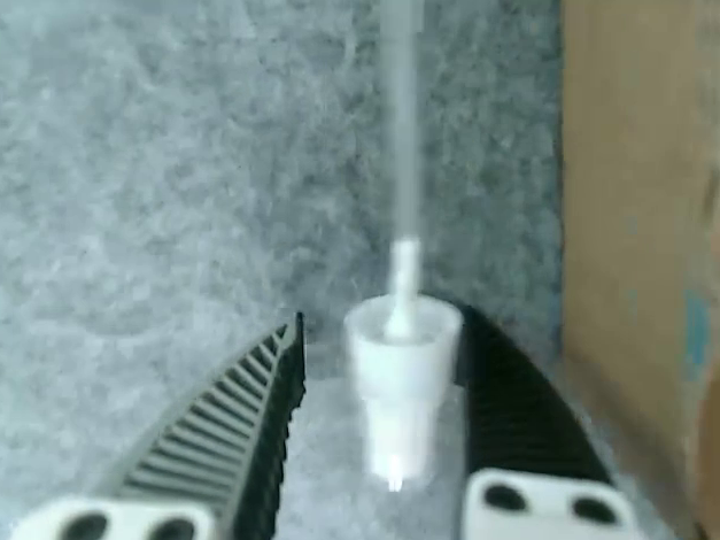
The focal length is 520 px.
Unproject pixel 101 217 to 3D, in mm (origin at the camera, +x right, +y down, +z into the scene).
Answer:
(-65, -13, 130)

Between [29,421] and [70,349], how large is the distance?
2.9 centimetres

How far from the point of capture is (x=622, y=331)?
0.111m

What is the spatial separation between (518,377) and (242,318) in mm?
73

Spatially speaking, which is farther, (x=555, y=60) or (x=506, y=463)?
(x=555, y=60)

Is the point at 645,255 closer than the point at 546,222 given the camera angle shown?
Yes

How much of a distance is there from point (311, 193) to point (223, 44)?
38mm

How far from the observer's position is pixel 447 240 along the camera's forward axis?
134mm

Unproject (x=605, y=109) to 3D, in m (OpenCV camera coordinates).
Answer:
(0.051, -0.033, 0.108)

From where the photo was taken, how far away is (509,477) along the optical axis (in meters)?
0.078

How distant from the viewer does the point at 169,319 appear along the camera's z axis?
14.0 centimetres

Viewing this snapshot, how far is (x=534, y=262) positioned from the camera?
13.6 centimetres

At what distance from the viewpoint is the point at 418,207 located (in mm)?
131

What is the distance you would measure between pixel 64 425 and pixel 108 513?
0.095 meters

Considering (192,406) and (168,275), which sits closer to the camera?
(192,406)

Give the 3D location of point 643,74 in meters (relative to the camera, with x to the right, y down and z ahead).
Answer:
(0.051, -0.035, 0.095)

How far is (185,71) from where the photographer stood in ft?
0.389

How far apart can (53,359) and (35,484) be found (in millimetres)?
47

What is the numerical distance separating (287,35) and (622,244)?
0.085 meters

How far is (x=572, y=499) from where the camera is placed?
76 millimetres

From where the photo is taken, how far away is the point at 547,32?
0.118 m
